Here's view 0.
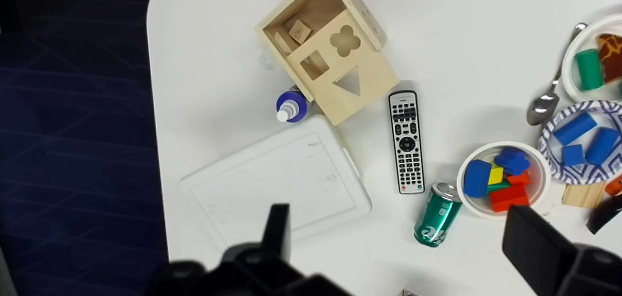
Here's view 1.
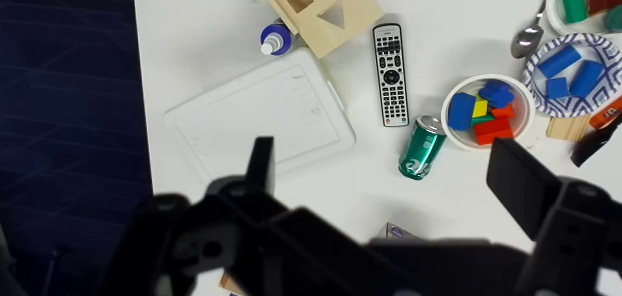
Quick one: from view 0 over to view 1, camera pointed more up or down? down
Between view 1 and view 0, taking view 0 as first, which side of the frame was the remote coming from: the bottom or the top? the bottom
